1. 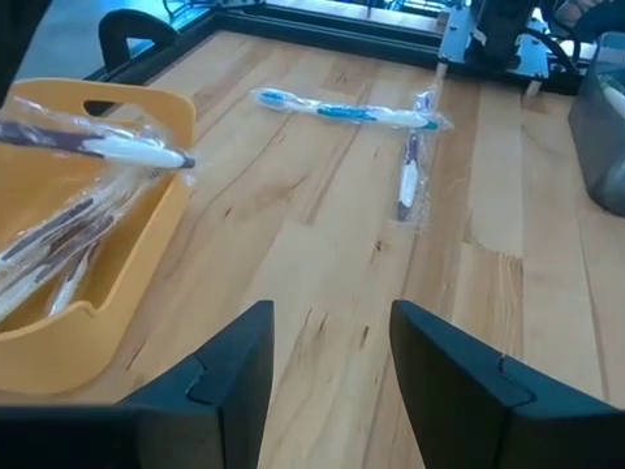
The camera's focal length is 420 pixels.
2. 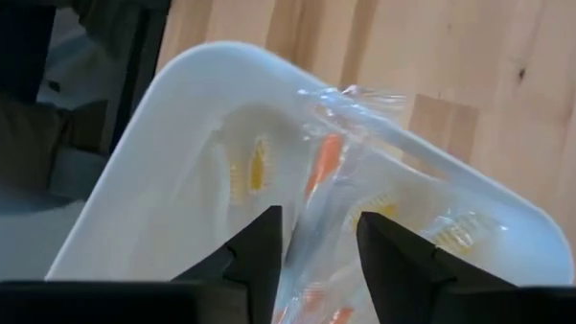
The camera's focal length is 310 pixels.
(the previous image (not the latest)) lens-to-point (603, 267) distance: 311 millimeters
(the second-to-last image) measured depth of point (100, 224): 267 millimeters
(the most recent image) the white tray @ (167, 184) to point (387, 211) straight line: 119 millimeters
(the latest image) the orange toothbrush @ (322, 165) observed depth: 165 millimeters
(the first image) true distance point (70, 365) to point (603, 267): 350 millimeters
